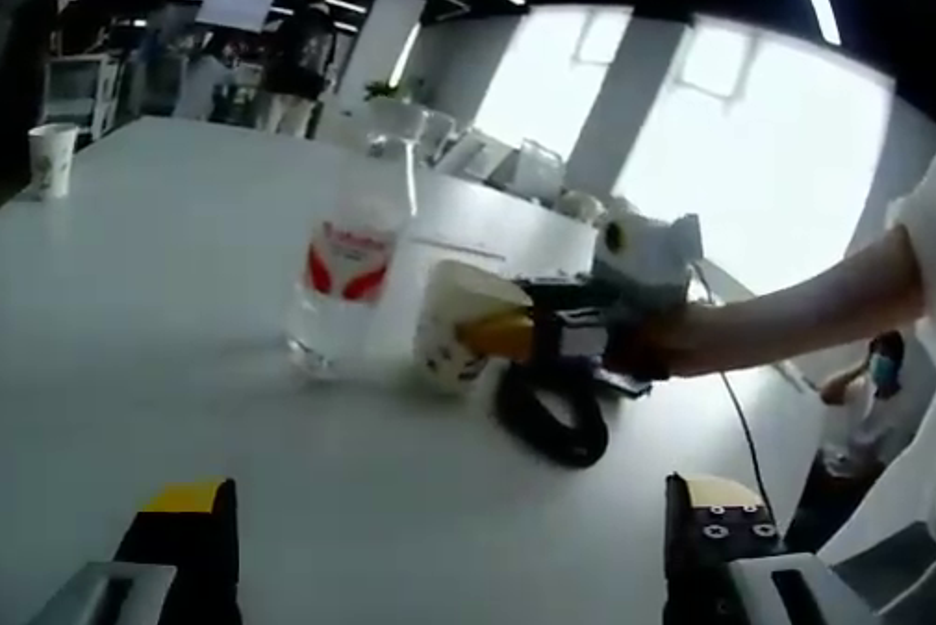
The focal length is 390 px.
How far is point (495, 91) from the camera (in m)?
3.886
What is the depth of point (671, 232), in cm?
24.5
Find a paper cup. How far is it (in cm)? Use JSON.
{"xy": [466, 293], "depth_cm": 25.3}
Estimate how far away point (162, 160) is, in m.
0.477
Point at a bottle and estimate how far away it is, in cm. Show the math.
Pixel: (354, 240)
Opposite edges: (317, 223), (393, 252)
Apparent size = √((393 - 317)² + (252 - 223)²) = 81 px
Real size ≈ 4.5 cm
Depth = focal length · real size / apparent size = 390 · 4.5 / 81 = 21.7 cm
